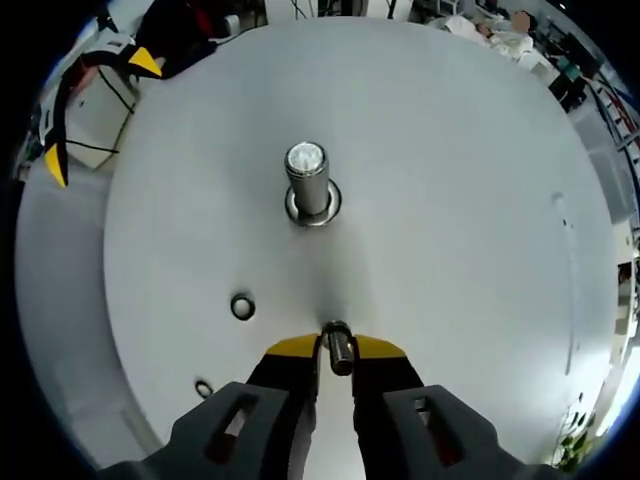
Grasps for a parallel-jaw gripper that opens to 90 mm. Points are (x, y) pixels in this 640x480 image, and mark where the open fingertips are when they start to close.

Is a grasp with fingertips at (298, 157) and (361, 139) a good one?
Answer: No

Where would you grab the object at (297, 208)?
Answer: [[271, 179], [350, 206]]

